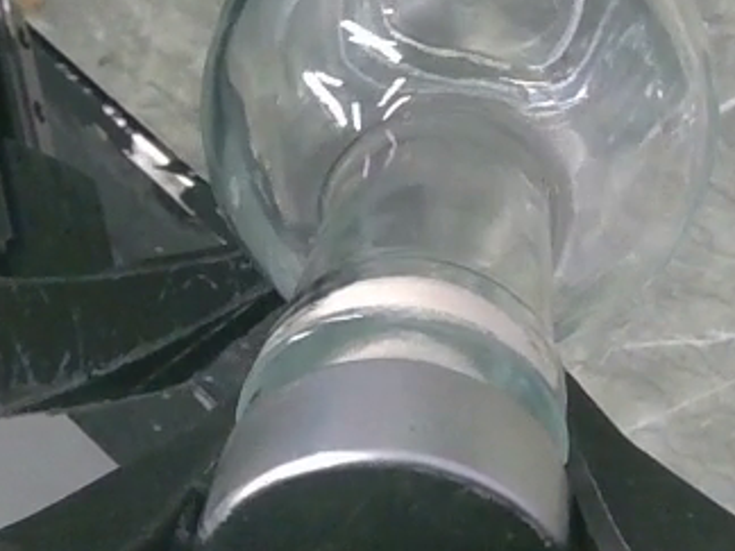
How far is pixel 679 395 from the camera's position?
11.94 inches

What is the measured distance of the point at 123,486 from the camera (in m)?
0.10

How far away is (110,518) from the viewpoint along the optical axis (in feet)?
0.28

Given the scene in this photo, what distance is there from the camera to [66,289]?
0.19 meters

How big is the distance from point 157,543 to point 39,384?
10.3 centimetres

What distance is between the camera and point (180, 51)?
362 millimetres

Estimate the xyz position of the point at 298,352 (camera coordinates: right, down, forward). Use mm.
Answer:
(-6, 7, 96)

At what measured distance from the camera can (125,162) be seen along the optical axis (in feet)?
1.25

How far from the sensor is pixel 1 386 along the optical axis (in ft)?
0.55

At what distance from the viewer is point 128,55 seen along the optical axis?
37.4 cm

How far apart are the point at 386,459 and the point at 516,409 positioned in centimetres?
1.4

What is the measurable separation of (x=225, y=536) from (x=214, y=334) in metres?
0.14

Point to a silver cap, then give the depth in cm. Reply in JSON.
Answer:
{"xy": [393, 545], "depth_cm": 8.4}

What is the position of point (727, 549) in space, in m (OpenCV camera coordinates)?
(0.028, 0.021, 0.074)

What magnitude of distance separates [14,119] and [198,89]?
12.1 cm
